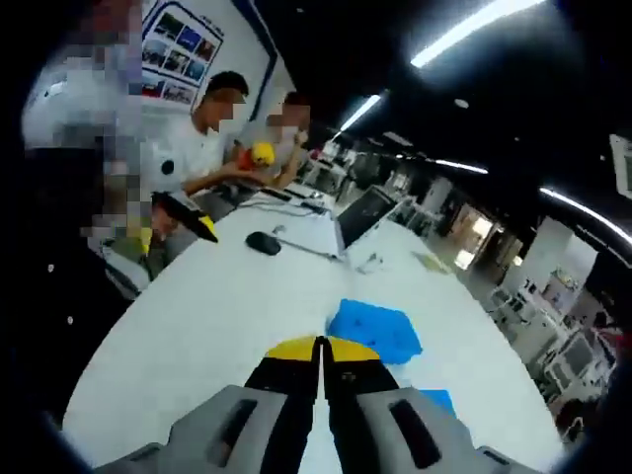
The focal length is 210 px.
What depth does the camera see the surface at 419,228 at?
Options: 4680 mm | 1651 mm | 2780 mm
4680 mm

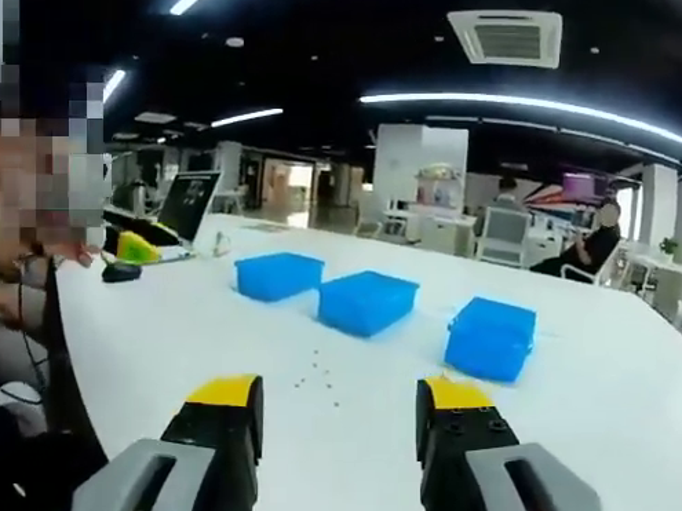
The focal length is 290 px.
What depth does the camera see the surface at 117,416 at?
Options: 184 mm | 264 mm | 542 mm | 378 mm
184 mm

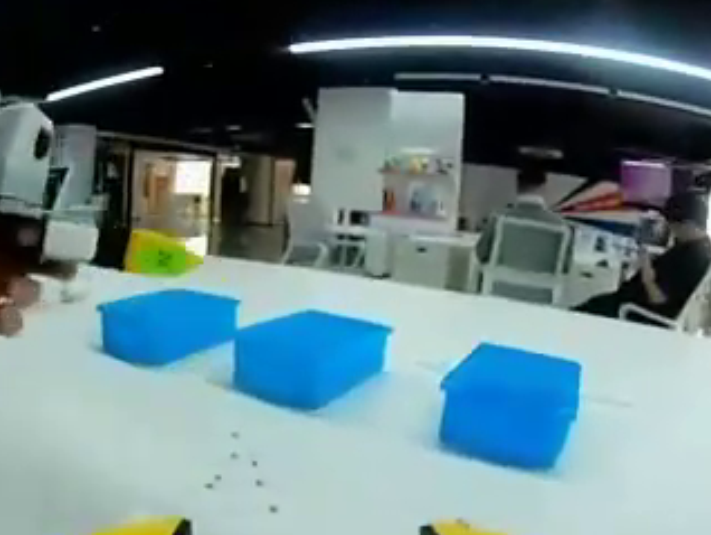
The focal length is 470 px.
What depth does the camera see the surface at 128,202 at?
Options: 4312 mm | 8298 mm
4312 mm

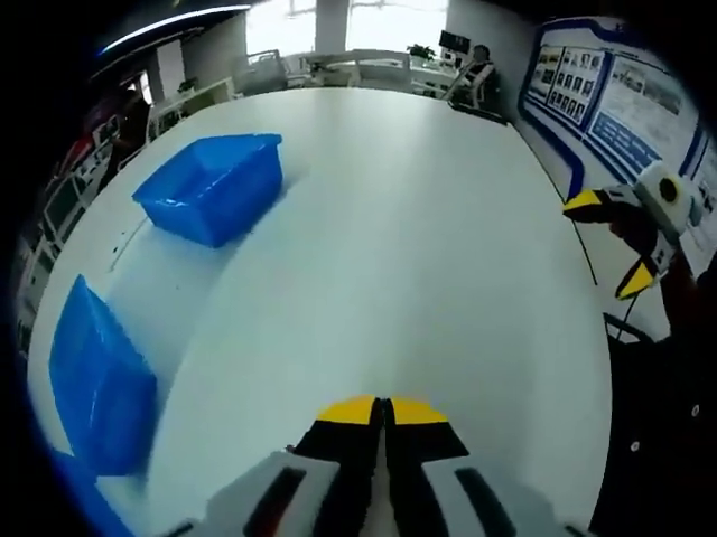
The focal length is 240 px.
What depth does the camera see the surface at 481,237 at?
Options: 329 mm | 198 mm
198 mm

